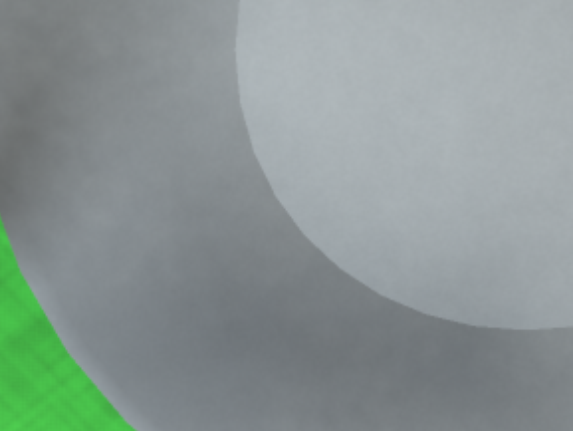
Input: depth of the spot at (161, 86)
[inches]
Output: It's roughly 5.1in from the lens.
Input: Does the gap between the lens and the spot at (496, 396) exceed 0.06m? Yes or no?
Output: Yes
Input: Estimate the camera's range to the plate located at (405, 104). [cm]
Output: Its depth is about 14.0cm.
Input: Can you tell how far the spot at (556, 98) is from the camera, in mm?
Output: 141mm.
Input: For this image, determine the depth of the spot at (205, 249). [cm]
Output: Looks like 13.9cm.
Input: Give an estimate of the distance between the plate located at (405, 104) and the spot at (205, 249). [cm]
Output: It's about 3.6cm.
